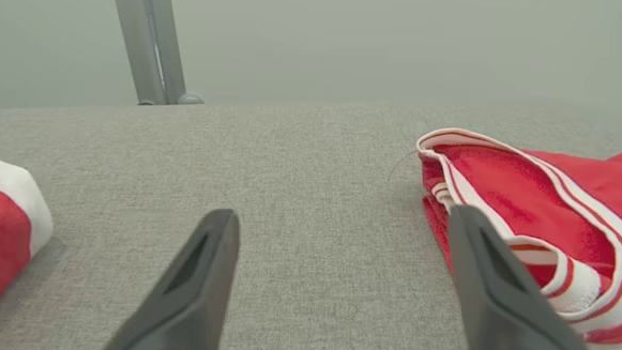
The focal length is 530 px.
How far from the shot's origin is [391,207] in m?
0.320

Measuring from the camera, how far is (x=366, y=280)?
267mm

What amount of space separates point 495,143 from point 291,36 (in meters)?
0.519

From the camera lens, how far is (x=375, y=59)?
2.548 feet

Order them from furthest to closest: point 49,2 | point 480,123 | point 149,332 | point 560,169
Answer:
point 49,2 → point 480,123 → point 560,169 → point 149,332

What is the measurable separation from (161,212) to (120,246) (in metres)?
0.034

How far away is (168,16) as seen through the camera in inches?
29.42

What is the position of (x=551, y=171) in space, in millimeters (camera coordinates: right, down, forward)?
(128, -1, 275)

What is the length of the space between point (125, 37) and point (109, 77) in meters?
0.067

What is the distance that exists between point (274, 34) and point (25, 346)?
59.9cm

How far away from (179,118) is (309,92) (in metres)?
0.383

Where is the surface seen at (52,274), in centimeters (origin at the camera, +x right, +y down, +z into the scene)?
(-13.0, 5.1, 27.1)

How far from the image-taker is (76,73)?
30.78 inches

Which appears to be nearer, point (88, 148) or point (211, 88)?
point (88, 148)

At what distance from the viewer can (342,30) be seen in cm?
75.5

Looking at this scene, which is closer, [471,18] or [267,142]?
[267,142]

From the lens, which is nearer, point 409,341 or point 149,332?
point 149,332

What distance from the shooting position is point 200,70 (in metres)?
0.792

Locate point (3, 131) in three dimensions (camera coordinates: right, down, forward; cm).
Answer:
(-24.4, -3.5, 42.6)

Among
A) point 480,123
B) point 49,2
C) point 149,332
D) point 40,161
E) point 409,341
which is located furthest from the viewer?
point 49,2

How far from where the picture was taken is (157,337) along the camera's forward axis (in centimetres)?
7.7

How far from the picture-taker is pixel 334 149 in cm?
38.4

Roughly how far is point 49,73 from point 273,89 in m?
0.327
